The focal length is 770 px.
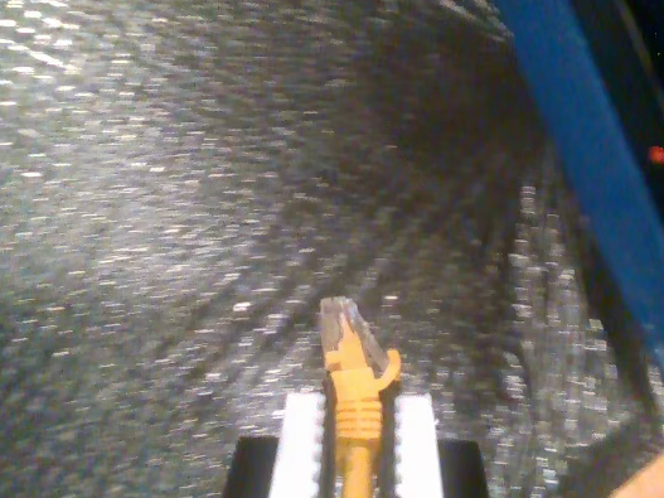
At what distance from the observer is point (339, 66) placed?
41.0cm

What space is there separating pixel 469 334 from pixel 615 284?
9.8 centimetres

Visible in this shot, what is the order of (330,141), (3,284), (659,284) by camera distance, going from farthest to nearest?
(659,284), (330,141), (3,284)

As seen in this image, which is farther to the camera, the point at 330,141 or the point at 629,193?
the point at 629,193

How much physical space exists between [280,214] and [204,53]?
91 mm

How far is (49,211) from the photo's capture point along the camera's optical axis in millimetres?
364

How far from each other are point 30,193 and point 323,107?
0.487 feet

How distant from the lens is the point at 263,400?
14.60 inches

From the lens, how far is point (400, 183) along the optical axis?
407 millimetres

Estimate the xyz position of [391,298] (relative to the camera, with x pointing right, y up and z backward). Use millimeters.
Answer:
(31, -25, -395)

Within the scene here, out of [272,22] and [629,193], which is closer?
[272,22]

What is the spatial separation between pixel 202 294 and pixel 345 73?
0.140 metres

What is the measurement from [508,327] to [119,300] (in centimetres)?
19.9

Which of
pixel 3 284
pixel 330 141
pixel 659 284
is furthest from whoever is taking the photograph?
pixel 659 284

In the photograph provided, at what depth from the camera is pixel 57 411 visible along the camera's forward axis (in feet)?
1.148

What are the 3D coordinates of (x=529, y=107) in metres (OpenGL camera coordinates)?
(0.113, 0.081, -0.435)

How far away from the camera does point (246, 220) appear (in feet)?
1.260

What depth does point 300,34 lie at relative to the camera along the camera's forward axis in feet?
1.339

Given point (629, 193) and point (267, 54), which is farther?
point (629, 193)

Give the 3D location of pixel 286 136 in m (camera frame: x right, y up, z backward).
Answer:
(-0.023, 0.058, -0.397)

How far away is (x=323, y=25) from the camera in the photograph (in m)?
0.412

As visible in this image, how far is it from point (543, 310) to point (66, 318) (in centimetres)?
24.3

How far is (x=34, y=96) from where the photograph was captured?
0.371m
